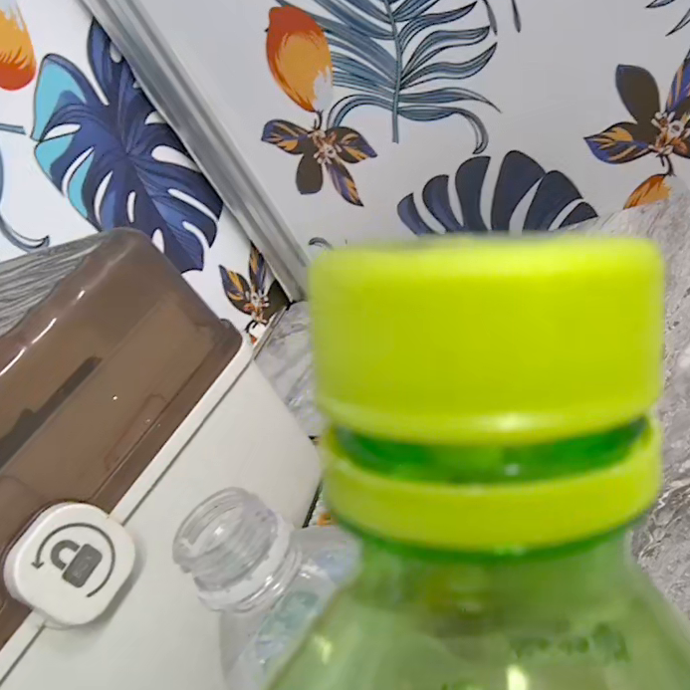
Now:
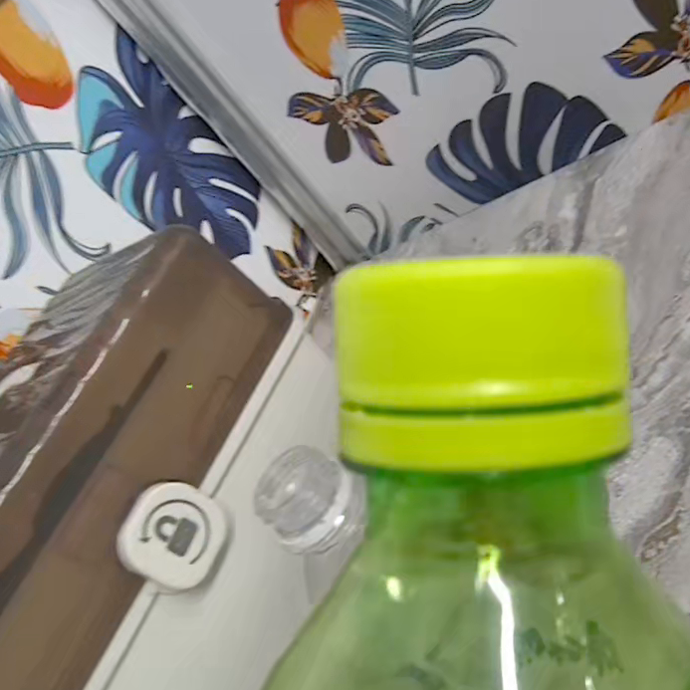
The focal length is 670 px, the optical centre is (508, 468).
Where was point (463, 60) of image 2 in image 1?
[447, 117]
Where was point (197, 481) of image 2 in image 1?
[109, 505]
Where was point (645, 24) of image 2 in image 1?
[627, 115]
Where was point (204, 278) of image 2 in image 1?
[149, 288]
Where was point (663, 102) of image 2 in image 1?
[636, 190]
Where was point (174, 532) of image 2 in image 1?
[73, 559]
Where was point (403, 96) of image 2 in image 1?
[382, 141]
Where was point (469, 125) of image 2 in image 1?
[445, 181]
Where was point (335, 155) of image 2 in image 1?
[305, 187]
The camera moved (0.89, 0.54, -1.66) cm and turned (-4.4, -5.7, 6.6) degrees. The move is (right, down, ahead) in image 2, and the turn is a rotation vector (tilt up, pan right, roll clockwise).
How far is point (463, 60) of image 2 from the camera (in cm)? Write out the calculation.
Match in image 1: (447, 117)
Lens distortion: small, but non-square pixels can throw off triangulation
Depth by eye: about 65.5 cm
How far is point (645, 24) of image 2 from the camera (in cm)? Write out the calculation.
Match in image 1: (627, 115)
Lens distortion: small, but non-square pixels can throw off triangulation
Depth by eye: about 60.1 cm
